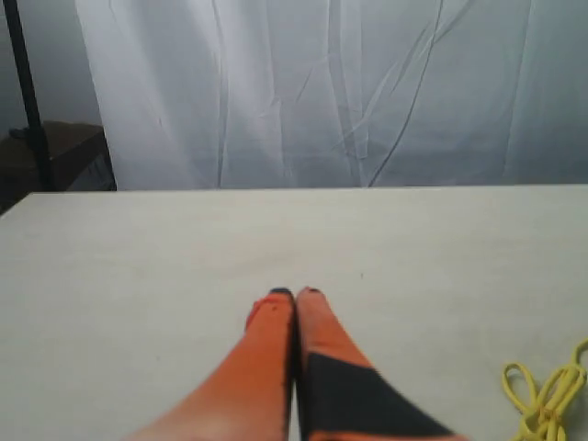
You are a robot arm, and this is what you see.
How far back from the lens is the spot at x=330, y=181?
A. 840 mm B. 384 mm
A
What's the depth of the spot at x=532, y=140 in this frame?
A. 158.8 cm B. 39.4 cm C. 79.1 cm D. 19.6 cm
C
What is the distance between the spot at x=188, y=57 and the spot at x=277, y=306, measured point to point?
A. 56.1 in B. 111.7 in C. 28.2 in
C
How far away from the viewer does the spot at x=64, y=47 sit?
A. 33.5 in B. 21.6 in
A
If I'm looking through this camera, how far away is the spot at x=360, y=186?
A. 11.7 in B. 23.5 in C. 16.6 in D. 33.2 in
D
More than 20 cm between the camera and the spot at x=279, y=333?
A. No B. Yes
A
